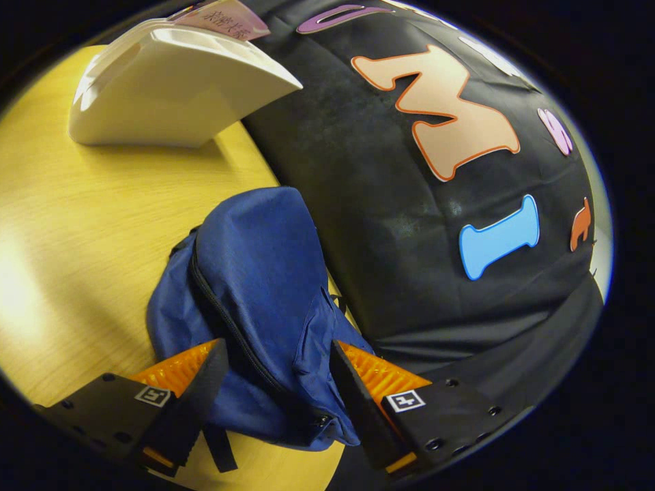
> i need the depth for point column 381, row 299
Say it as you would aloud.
twenty-two inches
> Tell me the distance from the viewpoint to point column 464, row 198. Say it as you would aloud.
sixteen inches
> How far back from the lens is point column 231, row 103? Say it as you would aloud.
seven inches
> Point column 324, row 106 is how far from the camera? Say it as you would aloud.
sixteen inches
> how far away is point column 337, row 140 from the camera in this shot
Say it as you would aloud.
seventeen inches
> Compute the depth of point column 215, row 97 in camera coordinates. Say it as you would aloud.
six inches
